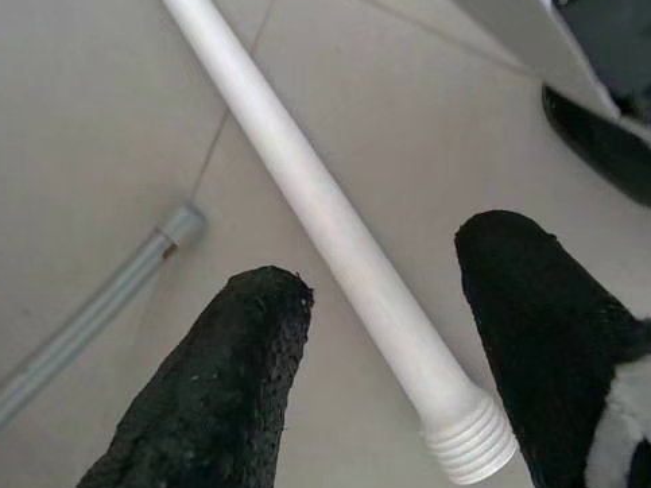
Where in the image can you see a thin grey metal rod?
[57, 339]

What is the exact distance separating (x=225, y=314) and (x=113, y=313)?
38.6 centimetres

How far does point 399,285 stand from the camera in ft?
1.07

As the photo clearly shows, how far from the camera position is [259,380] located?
7.0 cm

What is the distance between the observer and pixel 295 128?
357 mm

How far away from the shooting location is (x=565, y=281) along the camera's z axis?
2.78 inches

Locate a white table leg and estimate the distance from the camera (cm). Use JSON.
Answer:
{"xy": [313, 197], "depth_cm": 34.5}

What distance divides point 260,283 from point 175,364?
0.91 inches

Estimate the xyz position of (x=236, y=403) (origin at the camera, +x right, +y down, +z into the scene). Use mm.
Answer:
(-10, 18, 64)

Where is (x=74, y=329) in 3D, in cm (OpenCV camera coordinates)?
(-18.9, 6.5, 42.6)

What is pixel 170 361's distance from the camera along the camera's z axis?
6.9cm

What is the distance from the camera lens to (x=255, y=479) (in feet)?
0.23

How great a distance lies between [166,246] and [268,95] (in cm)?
13.9

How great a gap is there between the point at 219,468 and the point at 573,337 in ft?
0.14

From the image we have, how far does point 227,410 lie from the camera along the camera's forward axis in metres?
0.06

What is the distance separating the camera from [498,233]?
0.290 feet
